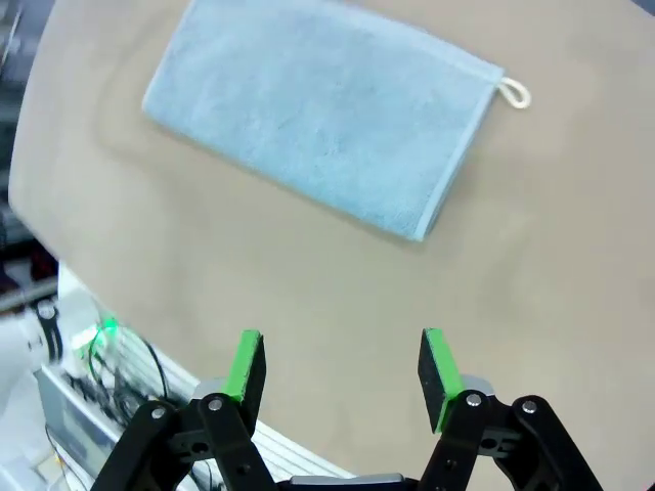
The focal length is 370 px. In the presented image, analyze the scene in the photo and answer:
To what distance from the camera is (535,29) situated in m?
0.249

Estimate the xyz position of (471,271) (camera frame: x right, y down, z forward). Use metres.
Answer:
(0.124, 0.016, 0.308)

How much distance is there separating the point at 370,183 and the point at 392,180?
19 millimetres

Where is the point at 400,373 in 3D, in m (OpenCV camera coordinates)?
(0.070, 0.117, 0.346)

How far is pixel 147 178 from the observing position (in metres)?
0.407

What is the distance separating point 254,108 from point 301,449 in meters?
0.532

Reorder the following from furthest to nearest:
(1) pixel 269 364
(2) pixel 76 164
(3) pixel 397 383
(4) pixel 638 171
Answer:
(2) pixel 76 164, (1) pixel 269 364, (3) pixel 397 383, (4) pixel 638 171

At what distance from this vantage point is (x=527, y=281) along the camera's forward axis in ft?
0.960

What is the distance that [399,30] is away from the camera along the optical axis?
289 mm

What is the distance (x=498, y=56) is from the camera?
0.874ft

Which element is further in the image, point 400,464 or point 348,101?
point 400,464

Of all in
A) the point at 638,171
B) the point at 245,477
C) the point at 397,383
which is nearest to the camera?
the point at 245,477

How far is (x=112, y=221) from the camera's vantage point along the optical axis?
440 mm

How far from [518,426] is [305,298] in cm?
28.7

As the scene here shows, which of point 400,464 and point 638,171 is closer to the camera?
point 638,171

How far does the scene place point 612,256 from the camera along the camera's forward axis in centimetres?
26.2

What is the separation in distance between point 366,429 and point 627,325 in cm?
28.9

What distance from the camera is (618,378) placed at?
0.893 feet

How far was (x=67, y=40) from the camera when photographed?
432mm

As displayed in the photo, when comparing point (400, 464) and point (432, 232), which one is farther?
point (400, 464)

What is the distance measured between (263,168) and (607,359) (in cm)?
38.8

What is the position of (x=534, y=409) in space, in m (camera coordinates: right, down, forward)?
(0.060, 0.046, 0.090)

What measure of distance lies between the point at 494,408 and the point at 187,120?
0.397m
